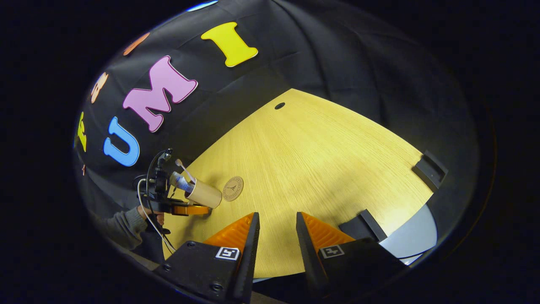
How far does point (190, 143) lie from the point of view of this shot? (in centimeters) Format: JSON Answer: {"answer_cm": 67.8}
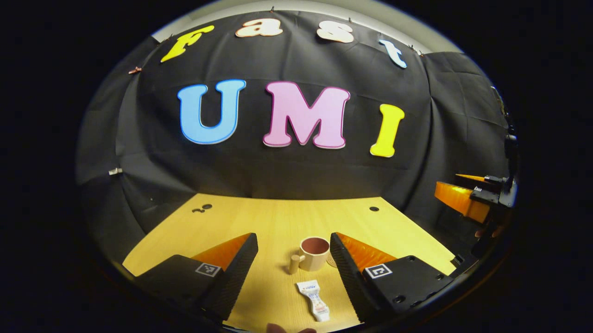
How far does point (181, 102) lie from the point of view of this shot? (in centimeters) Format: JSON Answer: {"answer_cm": 44.6}
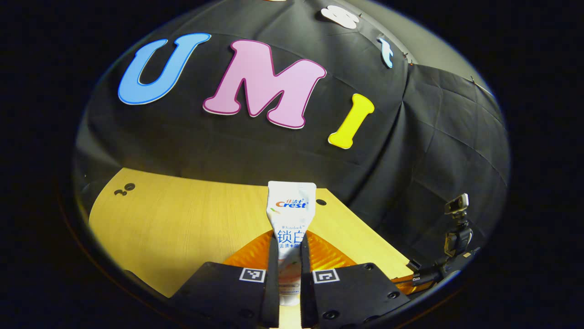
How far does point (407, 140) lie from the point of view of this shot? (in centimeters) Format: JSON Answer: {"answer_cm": 66.8}
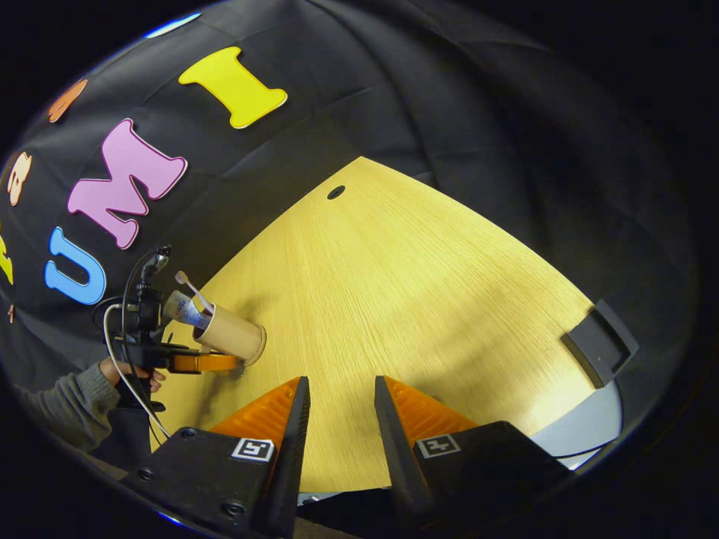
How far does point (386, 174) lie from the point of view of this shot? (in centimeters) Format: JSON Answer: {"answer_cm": 48.9}
